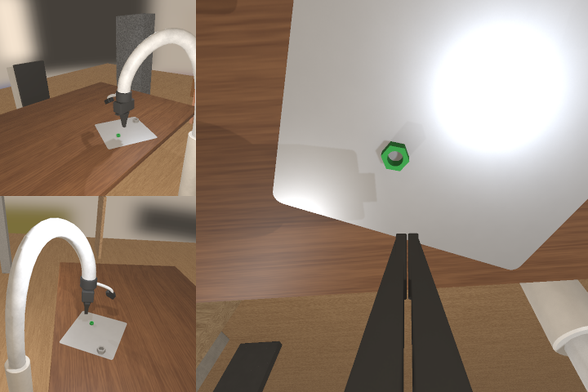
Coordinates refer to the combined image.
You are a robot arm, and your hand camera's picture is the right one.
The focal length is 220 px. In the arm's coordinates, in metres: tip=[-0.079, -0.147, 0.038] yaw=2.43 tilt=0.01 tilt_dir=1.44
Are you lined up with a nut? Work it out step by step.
Nut: at (395, 163)
Going straight down, the gripper lands at: (406, 187)
Offset right in the image ≈ -0.009 m
Offset up in the image ≈ 0.025 m
Image right, in the arm's axes = (cos(yaw), sin(yaw)) = (cos(2.43), sin(2.43)) = (-0.757, 0.653)
Image up, in the arm's axes = (-sin(yaw), cos(yaw)) = (-0.653, -0.757)
Move = offset right × image right + offset up × image up = -0.009 × (-0.757, 0.653) + 0.025 × (-0.653, -0.757) = (-0.010, -0.025) m
Goal = tip + move = (-0.079, -0.147) + (-0.010, -0.025) = (-0.089, -0.172) m
Distance to move = √((-0.010)² + (-0.025)²) = 0.027 m
Lined up (within 0.02 m)? 0.027 ≥ 0.02, so no
